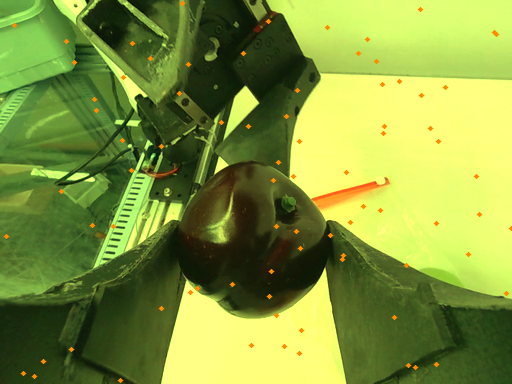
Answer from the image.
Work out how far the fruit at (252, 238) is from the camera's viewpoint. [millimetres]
Around 113 mm.
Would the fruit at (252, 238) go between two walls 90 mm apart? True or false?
True.
